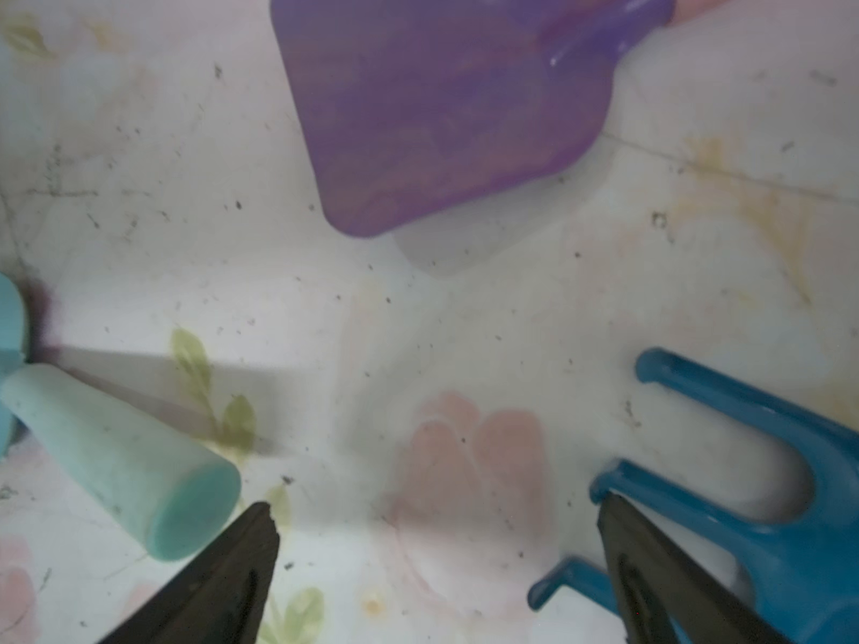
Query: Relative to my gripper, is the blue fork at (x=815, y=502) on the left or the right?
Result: right
